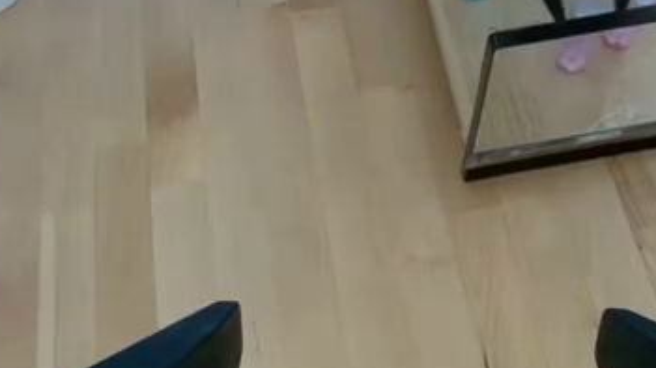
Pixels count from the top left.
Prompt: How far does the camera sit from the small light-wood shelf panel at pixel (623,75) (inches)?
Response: It's about 18.5 inches away.

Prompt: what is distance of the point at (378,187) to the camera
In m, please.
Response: It's 0.500 metres away.

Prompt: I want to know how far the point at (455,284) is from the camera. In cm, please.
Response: Around 45.7 centimetres.

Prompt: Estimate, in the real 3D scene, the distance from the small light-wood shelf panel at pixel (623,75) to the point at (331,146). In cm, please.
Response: Roughly 24.1 centimetres.

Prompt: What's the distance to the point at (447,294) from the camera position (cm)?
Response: That's 45.4 centimetres.

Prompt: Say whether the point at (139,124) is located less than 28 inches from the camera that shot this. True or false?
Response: true

